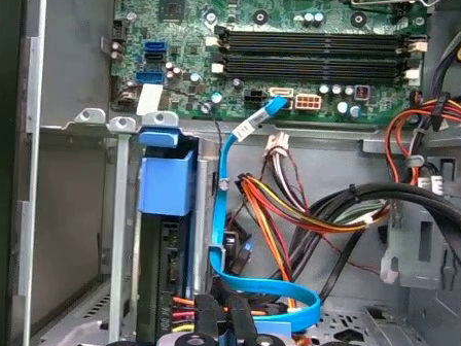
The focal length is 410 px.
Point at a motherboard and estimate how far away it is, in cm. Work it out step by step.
Pixel: (250, 3)
Opposite edges: (116, 3), (426, 15)
Apparent span = sqrt((426 - 116)**2 + (15 - 3)**2) = 310 px
True span ~ 24.8 cm
Distance from the camera = focal length * true span / apparent span = 410 * 24.8 / 310 = 32.8 cm
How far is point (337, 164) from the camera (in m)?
0.330
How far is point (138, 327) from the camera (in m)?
0.200
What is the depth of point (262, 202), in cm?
27.2
